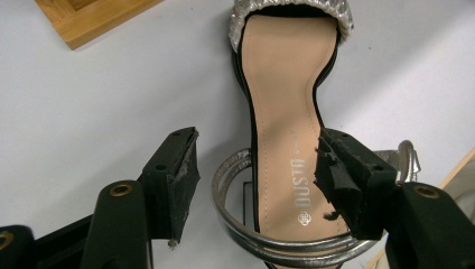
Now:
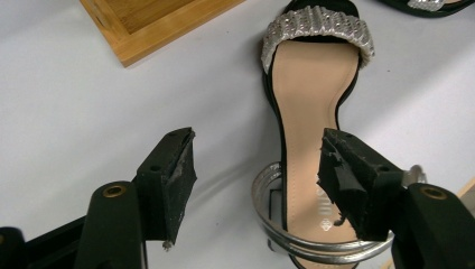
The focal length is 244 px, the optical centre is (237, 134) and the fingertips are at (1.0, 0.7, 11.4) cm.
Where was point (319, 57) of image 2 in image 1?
[294, 33]
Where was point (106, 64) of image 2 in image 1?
[49, 46]
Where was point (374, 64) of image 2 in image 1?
[354, 40]
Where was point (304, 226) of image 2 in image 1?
[279, 222]
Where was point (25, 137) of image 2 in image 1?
out of view
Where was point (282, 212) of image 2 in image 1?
[254, 207]
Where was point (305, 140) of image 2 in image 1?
[278, 122]
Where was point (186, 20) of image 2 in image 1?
out of view
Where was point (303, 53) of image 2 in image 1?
[275, 28]
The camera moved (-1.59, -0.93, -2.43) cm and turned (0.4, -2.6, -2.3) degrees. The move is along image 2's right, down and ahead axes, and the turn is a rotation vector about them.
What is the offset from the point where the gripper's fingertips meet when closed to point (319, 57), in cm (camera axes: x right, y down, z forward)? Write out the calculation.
In image 1: (294, 33)
Lens distortion: small
Without the rotation = (294, 33) rotated by (-0.4, 2.6, 2.3) degrees = (310, 36)
Disparity in y = 36 - 57 = -21 px
Pixels from centre = 36 - 134 = -98 px
Depth = (focal length * move down - pixels from centre * move ahead) / disparity = (244 * (-0.93) - (-98) * (-2.43)) / (-21) = (-226.92 - 238.14) / (-21) = -465.06 / (-21) = 22.1 cm
Right of the camera = (x - centre x) * depth / focal length = (319 - 237) * 22.1 / 244 = 7.4 cm
Down from the camera = (y - centre y) * depth / focal length = (57 - 134) * 22.1 / 244 = -7.0 cm
Offset = (right, down, depth) - fingertips = (7.4, -7.0, 22.1) - (1.0, 0.7, 11.4) = (6.4, -7.7, 10.7) cm
Would the fingertips close on that exact spot? no
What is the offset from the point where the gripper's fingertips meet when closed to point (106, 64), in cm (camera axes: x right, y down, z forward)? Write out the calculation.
In image 1: (49, 46)
Lens distortion: small
Without the rotation = (49, 46) rotated by (-0.4, 2.6, 2.3) degrees = (70, 44)
Disparity in x = 70 - 106 = -36 px
Pixels from centre = 70 - 237 = -167 px
Depth = (focal length * move right - pixels from centre * move ahead) / disparity = (244 * (-1.59) - (-167) * (-2.43)) / (-36) = (-387.96 - 405.81) / (-36) = -793.77 / (-36) = 22.0 cm
Right of the camera = (x - centre x) * depth / focal length = (106 - 237) * 22.0 / 244 = -11.8 cm
Down from the camera = (y - centre y) * depth / focal length = (64 - 134) * 22.0 / 244 = -6.3 cm
Offset = (right, down, depth) - fingertips = (-11.8, -6.3, 22.0) - (1.0, 0.7, 11.4) = (-12.8, -7.0, 10.6) cm
Would the fingertips close on that exact spot? no
